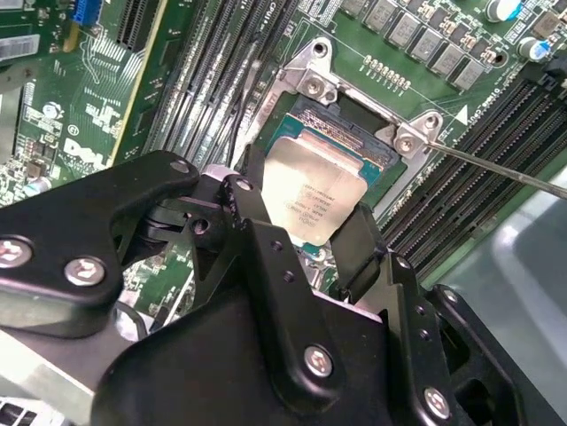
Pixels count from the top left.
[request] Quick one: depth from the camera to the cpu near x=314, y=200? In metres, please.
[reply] Roughly 0.148 metres
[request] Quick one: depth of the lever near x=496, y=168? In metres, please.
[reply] Roughly 0.113 metres
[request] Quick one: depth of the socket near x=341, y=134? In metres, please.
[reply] Roughly 0.152 metres
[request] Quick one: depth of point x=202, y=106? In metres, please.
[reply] Roughly 0.155 metres
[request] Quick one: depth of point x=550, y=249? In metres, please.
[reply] Roughly 0.150 metres
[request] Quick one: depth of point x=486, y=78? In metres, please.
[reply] Roughly 0.141 metres
